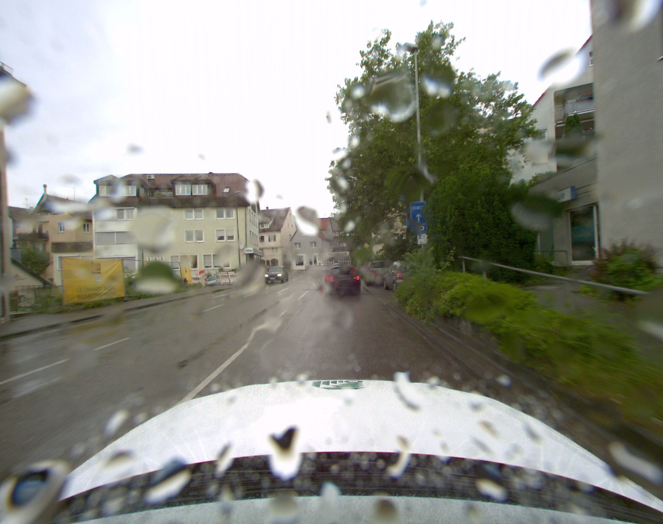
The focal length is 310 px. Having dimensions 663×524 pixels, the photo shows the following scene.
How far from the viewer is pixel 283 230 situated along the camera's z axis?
73.6m

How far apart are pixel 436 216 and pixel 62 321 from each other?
1221cm

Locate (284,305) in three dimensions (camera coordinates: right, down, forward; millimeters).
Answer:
(-1747, 1603, 11549)

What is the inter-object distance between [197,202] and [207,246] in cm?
539

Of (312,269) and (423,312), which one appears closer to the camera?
(423,312)

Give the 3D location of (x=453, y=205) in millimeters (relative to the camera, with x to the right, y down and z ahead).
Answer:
(3656, -1691, 9388)

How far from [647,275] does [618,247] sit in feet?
2.44

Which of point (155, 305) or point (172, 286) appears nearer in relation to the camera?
point (155, 305)

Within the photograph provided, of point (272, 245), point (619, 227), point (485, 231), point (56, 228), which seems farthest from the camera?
point (272, 245)

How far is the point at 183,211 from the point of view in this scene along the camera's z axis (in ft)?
125

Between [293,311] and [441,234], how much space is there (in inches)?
208

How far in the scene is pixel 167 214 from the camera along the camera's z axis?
38.5 m

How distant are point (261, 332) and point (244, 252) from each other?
32884 millimetres

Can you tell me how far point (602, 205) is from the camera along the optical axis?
7.59m

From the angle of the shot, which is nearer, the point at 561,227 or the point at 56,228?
the point at 561,227

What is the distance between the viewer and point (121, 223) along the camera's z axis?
37.1 meters

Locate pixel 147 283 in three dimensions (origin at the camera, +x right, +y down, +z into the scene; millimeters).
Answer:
(-11248, 1307, 19124)

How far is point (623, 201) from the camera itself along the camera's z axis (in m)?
7.07

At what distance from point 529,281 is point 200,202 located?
36892 mm

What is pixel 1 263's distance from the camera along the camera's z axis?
9450 millimetres

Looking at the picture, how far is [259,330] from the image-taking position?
723cm

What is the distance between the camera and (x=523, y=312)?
418 centimetres

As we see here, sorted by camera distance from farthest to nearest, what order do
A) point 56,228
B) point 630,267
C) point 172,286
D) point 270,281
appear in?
point 56,228, point 270,281, point 172,286, point 630,267
